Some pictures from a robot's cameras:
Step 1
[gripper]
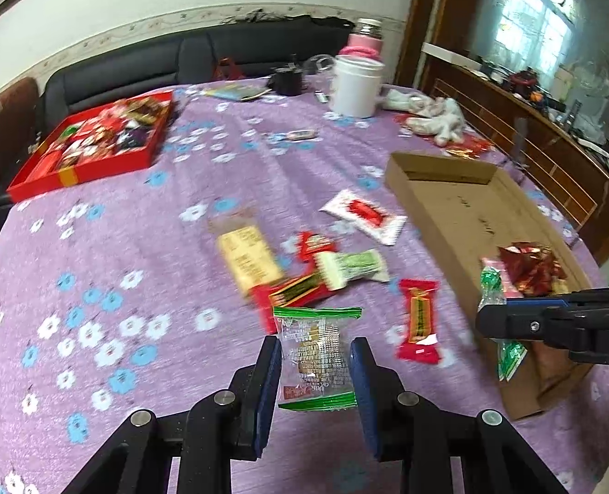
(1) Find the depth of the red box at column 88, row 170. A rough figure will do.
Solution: 29cm
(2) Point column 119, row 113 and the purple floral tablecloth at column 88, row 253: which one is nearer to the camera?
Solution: The purple floral tablecloth at column 88, row 253
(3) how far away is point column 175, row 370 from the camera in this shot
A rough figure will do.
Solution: 17cm
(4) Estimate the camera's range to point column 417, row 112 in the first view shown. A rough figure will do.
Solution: 49cm
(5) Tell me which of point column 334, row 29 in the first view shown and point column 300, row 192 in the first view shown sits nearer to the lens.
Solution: Point column 300, row 192 in the first view shown
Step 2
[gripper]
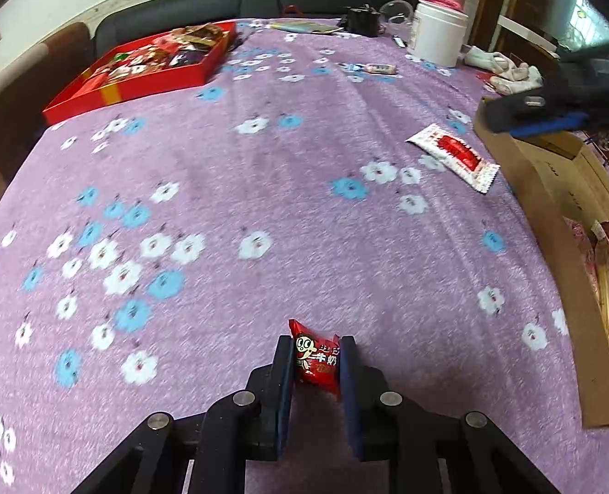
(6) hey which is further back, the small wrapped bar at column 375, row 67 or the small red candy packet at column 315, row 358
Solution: The small wrapped bar
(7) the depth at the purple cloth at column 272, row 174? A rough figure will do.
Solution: 19cm
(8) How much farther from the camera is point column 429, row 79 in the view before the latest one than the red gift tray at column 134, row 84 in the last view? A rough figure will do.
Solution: 95cm
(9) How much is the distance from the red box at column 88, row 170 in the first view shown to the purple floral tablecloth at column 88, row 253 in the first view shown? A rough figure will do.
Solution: 15cm
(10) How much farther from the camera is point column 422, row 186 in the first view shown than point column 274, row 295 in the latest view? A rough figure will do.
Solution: 19cm
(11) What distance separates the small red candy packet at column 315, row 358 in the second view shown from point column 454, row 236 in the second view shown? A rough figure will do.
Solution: 12cm
